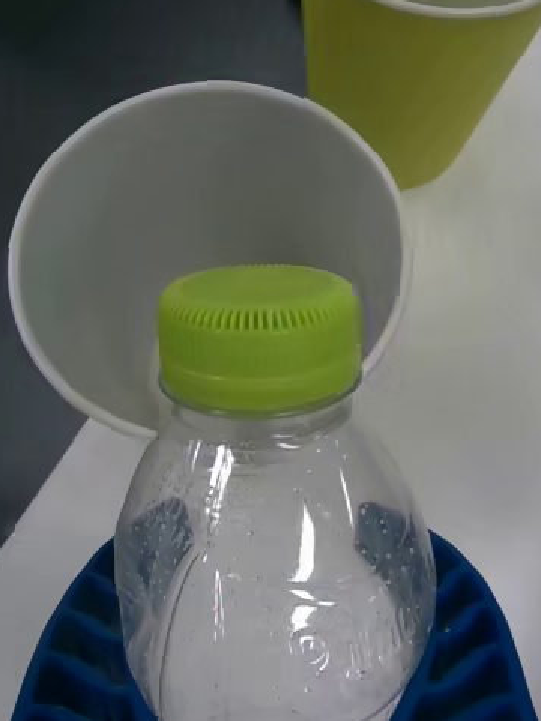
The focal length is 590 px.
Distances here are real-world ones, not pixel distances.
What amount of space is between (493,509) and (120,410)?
0.33 m

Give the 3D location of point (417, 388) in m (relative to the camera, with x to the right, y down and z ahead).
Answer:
(0.128, 0.024, 0.514)

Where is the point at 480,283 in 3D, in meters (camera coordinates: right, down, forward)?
(0.194, -0.072, 0.543)

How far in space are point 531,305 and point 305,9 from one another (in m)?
0.32

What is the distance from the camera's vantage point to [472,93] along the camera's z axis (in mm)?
437

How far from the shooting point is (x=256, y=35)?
153.3 centimetres

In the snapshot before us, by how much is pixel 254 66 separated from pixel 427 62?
1.25 metres

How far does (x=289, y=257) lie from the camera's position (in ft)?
1.53

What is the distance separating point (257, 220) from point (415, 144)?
0.16m

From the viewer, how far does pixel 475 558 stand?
473 millimetres

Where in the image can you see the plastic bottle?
(281,570)

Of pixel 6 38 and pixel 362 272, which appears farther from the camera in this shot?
pixel 6 38

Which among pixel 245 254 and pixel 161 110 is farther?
pixel 245 254

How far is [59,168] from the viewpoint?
0.32m

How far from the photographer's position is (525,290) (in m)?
0.54

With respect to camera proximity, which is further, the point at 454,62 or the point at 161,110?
the point at 454,62

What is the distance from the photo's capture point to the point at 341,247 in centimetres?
38.9

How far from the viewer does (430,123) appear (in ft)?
1.53
